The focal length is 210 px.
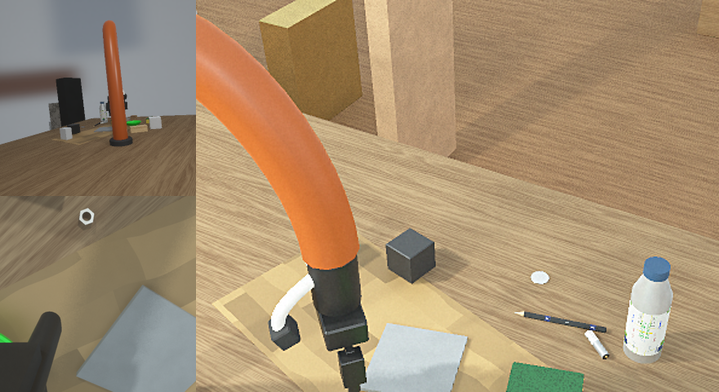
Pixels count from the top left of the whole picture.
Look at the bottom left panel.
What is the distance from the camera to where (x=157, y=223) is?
15.5 centimetres

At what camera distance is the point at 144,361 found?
0.666 ft

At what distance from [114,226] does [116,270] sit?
33 mm

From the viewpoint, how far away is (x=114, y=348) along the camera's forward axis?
19.5 centimetres

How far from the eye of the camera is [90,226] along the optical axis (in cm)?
15.5

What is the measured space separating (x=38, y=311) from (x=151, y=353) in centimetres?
11.1

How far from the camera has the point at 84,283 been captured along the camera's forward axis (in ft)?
0.57

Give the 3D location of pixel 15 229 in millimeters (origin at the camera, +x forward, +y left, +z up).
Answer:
(154, 59, 47)

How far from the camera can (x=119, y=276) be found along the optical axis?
0.562ft

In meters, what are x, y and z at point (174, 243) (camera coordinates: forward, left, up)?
(0.162, -0.059, 0.039)

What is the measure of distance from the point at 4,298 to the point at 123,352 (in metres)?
0.12

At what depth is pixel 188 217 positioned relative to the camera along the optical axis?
0.506 ft

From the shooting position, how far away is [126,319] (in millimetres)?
182

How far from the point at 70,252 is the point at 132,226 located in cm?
5.0
